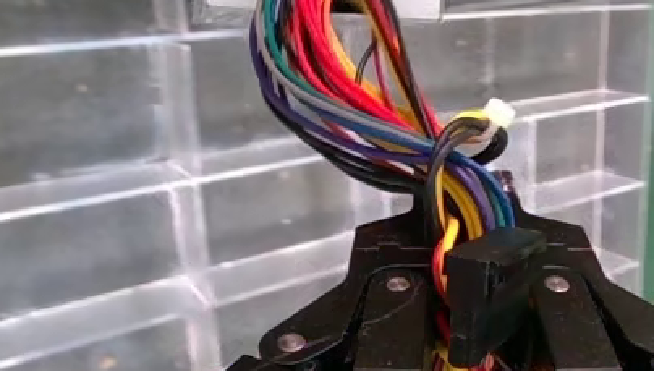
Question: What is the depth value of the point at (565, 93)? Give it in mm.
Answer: 536 millimetres

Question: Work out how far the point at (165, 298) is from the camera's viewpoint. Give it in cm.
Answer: 42.2 centimetres

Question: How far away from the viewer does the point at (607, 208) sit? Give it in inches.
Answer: 22.0 inches

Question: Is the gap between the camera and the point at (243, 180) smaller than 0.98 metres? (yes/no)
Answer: Yes

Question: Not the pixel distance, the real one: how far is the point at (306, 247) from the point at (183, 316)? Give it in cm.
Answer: 8.6 centimetres

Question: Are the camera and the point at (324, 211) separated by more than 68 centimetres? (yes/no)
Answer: No

